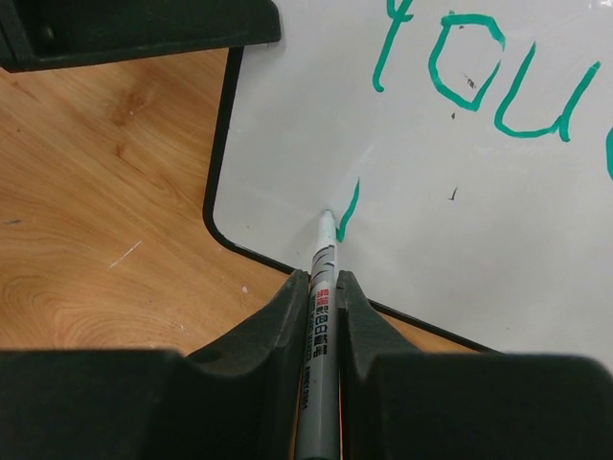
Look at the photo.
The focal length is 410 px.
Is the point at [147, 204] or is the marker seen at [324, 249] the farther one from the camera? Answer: That would be the point at [147, 204].
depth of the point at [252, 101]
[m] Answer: 0.180 meters.
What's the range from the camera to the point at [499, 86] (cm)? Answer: The point at [499, 86] sits about 14.6 centimeters away.
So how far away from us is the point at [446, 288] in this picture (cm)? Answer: Roughly 20.9 centimeters from the viewpoint.
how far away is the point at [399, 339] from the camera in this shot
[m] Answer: Around 0.085 meters.
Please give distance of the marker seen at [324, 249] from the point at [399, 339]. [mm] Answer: 81 millimeters
